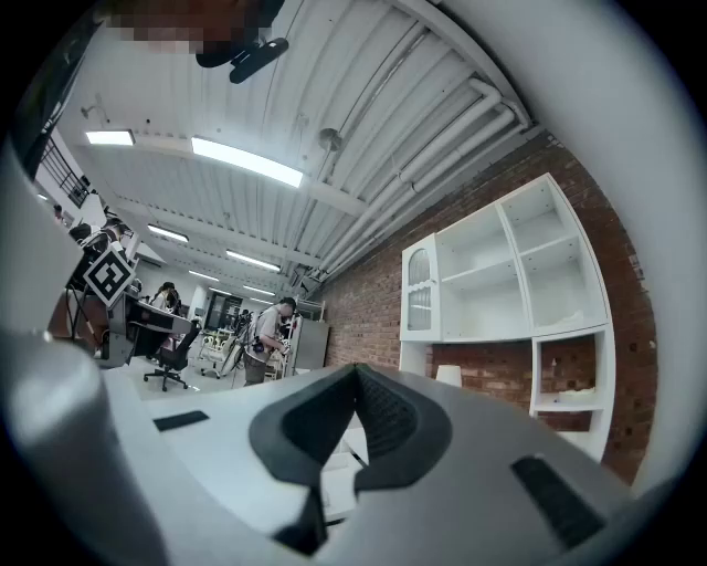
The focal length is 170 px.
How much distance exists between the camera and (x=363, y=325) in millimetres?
2053

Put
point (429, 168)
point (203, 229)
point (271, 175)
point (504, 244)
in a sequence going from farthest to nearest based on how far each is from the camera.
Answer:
1. point (203, 229)
2. point (271, 175)
3. point (429, 168)
4. point (504, 244)

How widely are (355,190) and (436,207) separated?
1.014m

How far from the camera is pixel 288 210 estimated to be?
2.375 metres

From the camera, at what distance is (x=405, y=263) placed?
45.64 inches

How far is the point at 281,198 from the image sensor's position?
2.137 metres

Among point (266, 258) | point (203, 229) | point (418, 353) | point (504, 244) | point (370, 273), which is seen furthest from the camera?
point (266, 258)

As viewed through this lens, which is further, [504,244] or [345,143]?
[345,143]

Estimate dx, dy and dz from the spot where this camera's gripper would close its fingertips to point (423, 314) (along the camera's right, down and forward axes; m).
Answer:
(0.395, 0.129, 0.792)

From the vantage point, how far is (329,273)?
333.0 centimetres

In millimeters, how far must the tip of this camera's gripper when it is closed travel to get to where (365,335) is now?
1950

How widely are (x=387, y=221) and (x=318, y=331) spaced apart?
2117 mm

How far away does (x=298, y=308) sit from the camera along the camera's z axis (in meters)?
3.649

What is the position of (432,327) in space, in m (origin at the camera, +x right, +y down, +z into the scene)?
(0.407, 0.239, 0.818)

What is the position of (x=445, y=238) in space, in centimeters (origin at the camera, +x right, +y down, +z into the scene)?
(58.3, -28.6, 98.0)

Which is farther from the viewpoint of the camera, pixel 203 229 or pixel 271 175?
pixel 203 229

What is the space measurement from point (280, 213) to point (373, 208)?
5.461ft

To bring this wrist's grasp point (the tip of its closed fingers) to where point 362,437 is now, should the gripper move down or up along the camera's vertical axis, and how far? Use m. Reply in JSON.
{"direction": "down", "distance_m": 0.691}

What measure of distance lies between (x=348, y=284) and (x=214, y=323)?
14.547 feet

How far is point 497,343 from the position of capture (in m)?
0.729

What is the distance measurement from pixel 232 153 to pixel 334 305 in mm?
2782

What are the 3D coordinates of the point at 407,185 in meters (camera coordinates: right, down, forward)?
(0.495, -0.933, 1.425)

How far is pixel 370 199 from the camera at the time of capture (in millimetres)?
2008

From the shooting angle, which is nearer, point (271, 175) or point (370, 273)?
point (271, 175)

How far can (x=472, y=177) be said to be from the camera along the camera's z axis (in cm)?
111.6

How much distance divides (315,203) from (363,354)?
6.901 ft

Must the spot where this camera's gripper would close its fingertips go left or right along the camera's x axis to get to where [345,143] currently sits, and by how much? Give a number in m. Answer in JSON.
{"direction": "left", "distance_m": 0.093}
